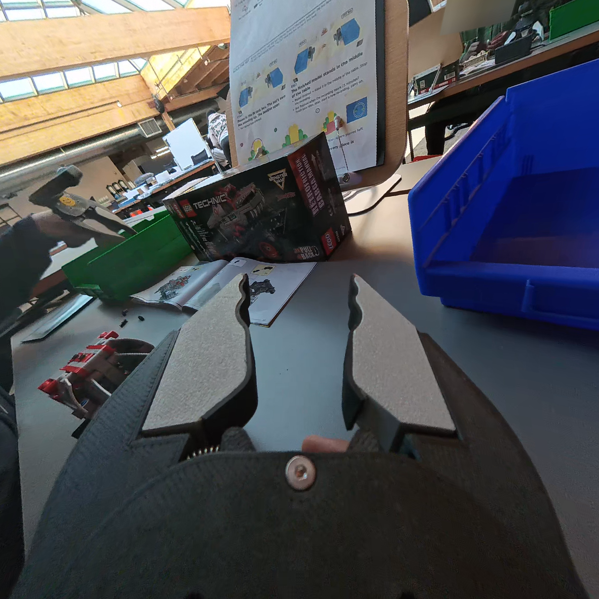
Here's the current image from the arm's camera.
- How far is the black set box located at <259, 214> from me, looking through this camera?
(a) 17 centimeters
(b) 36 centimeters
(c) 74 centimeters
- (b) 36 centimeters
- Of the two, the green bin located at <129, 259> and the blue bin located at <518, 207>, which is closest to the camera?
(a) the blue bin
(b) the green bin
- (a) the blue bin
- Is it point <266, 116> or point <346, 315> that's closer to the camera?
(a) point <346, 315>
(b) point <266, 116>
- (a) point <346, 315>
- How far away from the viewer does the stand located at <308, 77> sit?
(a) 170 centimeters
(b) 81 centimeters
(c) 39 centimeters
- (c) 39 centimeters
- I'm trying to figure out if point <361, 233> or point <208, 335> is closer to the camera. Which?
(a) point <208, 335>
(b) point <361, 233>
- (a) point <208, 335>
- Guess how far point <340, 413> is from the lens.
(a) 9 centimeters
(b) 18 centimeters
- (b) 18 centimeters
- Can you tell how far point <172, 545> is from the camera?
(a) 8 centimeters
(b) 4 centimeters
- (b) 4 centimeters
